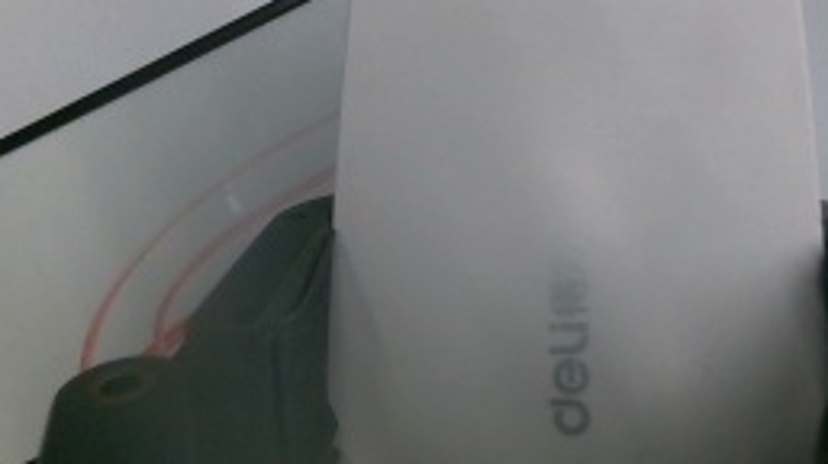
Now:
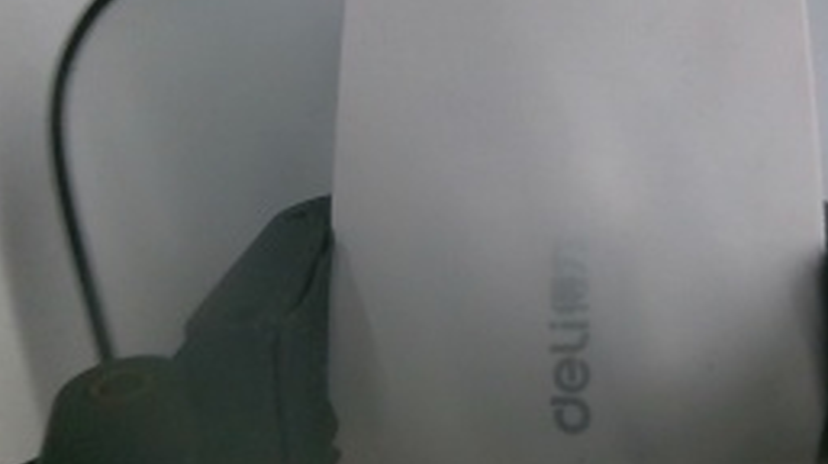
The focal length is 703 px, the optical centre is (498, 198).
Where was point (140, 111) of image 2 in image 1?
out of view
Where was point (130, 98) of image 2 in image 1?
out of view
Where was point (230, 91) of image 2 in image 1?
out of view
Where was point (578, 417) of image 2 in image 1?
moved
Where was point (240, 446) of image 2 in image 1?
on the gripper
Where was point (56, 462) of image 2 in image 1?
on the gripper
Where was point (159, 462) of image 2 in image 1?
on the gripper
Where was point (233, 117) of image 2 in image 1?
out of view
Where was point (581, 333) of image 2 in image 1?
moved
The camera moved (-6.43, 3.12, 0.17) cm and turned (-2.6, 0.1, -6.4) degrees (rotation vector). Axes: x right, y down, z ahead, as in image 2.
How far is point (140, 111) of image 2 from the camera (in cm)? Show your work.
In image 1: out of view, so can't triangulate
Depth by eye ≈ 12.3 cm
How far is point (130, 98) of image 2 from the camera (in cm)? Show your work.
In image 1: out of view, so can't triangulate
Depth by eye ≈ 12.3 cm
